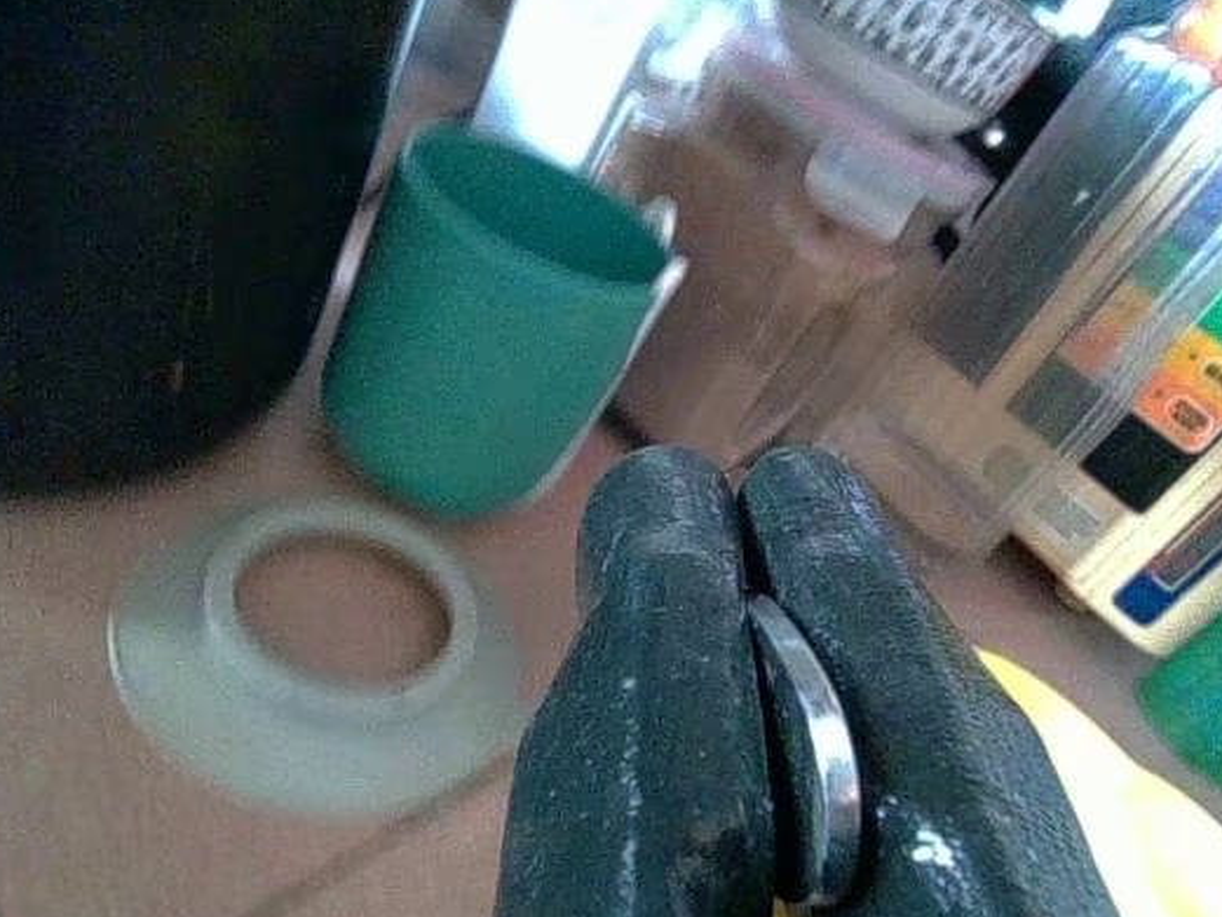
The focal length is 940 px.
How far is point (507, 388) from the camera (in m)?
0.246
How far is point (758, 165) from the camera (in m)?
0.305
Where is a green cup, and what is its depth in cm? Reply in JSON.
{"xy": [510, 294], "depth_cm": 22.8}
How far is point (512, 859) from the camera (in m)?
0.057
